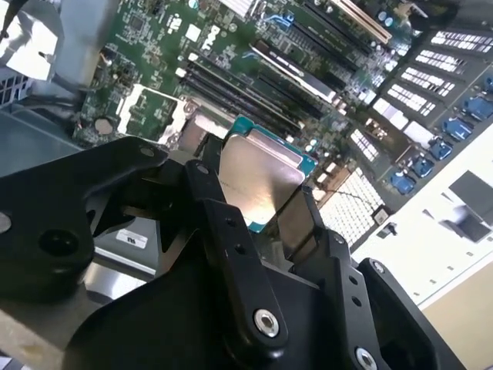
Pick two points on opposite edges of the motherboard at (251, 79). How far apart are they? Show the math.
Actual size: about 32.8 cm
Edge pixels: (94, 79), (384, 79)
Size in pixels = 384 - 94 = 290 px
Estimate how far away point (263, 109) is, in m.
0.357
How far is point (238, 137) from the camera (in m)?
0.135
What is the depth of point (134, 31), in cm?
31.7
